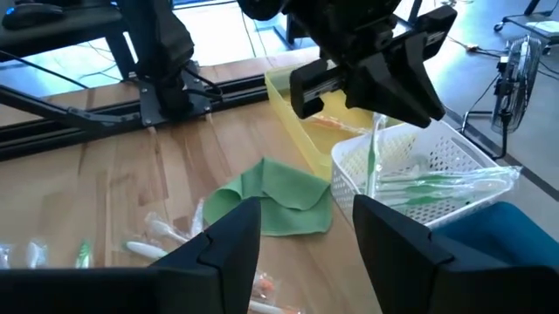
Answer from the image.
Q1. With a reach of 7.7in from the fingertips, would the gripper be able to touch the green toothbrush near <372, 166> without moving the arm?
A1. nope

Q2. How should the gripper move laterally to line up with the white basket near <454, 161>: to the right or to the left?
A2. right

